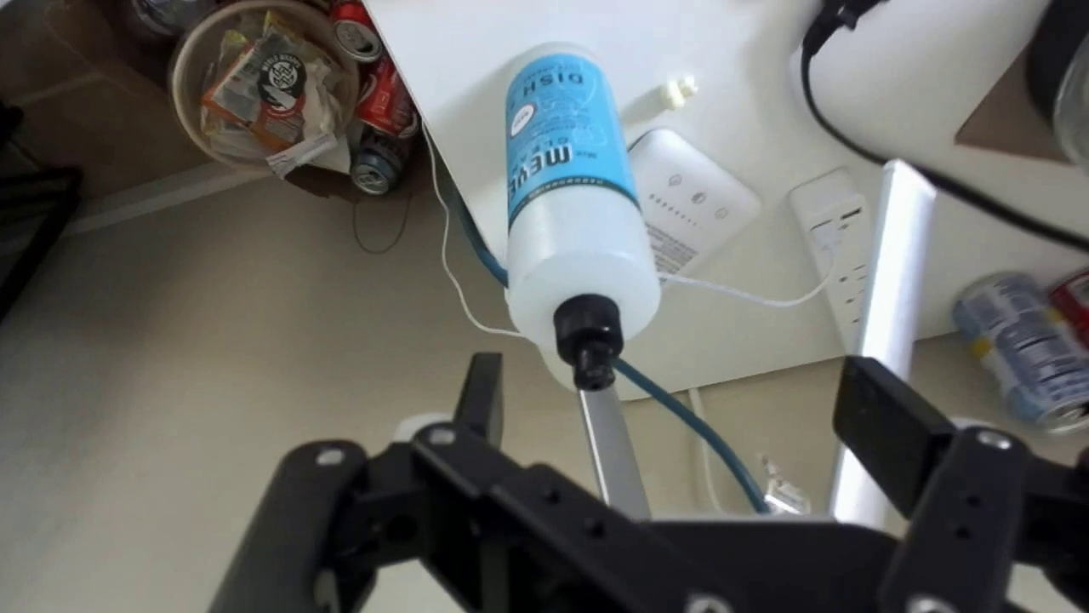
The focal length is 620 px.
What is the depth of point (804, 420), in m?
0.578
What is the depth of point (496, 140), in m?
0.393
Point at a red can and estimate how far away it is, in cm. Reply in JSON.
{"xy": [387, 113], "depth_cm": 77.0}
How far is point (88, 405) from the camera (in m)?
0.901
